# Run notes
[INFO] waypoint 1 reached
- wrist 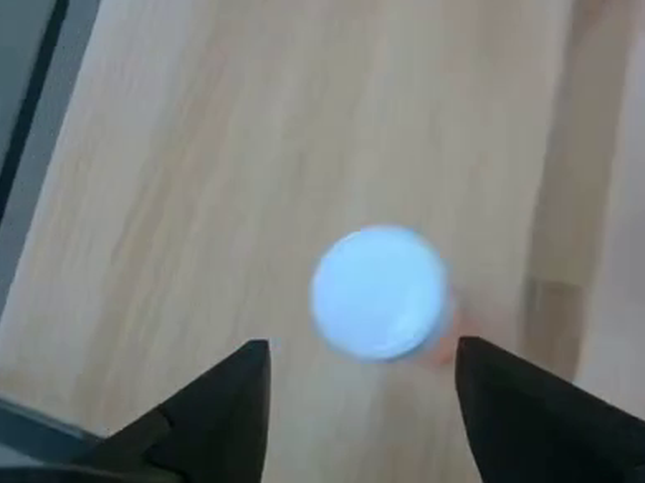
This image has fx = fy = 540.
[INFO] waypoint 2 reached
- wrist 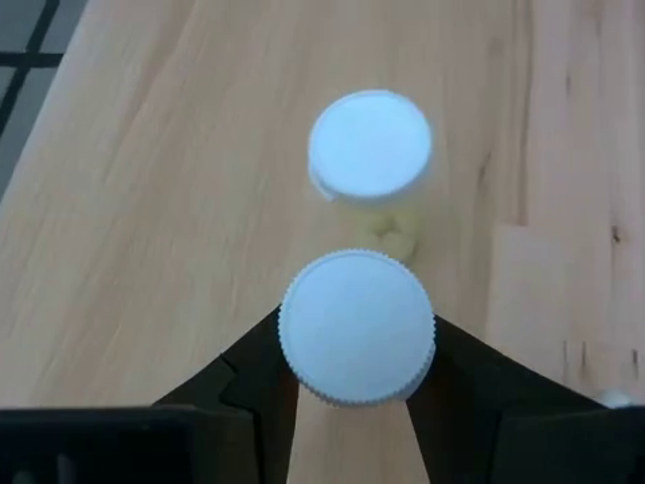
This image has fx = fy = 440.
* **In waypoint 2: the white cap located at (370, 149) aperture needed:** 0.026 m
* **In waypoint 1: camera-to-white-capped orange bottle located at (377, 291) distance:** 0.103 m
